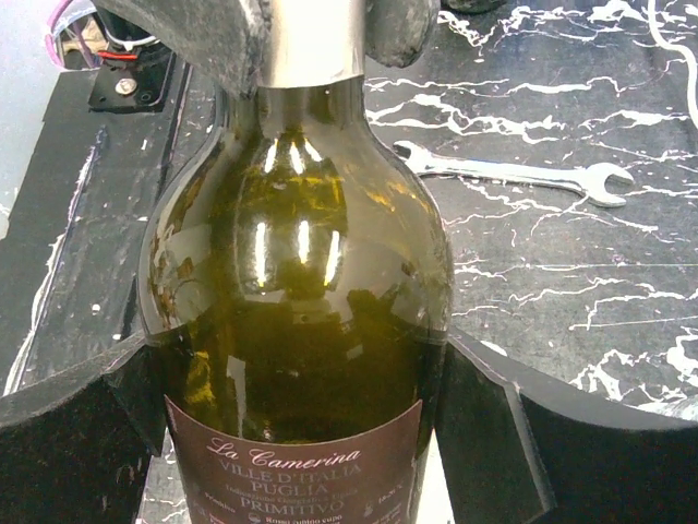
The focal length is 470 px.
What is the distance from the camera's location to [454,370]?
125 mm

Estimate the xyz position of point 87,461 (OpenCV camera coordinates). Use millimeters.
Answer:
(-49, 37, 84)

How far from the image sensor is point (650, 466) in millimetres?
57

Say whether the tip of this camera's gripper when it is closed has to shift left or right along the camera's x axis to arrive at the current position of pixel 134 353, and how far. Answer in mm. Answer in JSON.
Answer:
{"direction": "left", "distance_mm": 36}

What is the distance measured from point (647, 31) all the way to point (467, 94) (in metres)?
0.168

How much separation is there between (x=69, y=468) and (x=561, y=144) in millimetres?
381

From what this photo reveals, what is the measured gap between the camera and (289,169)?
3.48 inches

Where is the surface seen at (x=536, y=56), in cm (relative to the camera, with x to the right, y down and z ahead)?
(15.8, -17.5, 41.7)

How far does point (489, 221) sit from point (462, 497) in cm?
24.9

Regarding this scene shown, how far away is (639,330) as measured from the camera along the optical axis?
303 millimetres

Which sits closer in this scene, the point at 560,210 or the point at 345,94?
the point at 345,94

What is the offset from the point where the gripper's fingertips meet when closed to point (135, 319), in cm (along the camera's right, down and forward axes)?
(-13.6, 2.0, 17.3)

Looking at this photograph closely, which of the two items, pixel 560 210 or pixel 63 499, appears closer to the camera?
pixel 63 499

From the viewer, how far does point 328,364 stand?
91 mm

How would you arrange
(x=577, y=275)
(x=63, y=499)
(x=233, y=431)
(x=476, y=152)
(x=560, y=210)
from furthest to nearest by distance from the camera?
(x=476, y=152)
(x=560, y=210)
(x=577, y=275)
(x=233, y=431)
(x=63, y=499)

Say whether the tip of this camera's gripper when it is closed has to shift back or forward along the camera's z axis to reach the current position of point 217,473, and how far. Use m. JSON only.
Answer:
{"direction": "back", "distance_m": 0.045}

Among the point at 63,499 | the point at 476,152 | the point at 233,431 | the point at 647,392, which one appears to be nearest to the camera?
the point at 63,499

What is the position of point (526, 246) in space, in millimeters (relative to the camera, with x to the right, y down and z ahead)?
(120, -11, 332)

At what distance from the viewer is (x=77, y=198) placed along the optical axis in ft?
1.198

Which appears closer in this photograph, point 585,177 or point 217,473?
point 217,473

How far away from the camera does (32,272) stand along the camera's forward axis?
33.3 cm

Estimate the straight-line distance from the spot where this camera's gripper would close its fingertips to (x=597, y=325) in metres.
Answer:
0.230

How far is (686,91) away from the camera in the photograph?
1.281 feet

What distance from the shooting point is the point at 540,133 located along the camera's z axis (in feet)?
1.239

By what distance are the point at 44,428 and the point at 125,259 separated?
0.981 ft

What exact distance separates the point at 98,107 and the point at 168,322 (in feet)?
1.297
